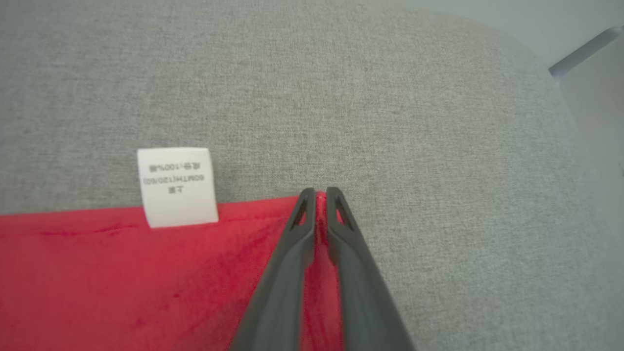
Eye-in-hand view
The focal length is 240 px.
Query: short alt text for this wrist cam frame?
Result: Gripper at corner of red cloth
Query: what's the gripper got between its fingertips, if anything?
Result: It looks to be pinching the corner of the red fabric.
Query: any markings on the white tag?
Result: Yes, it has dark printed text that appears upside down, including "100%".
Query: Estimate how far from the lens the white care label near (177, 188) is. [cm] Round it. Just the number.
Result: 9
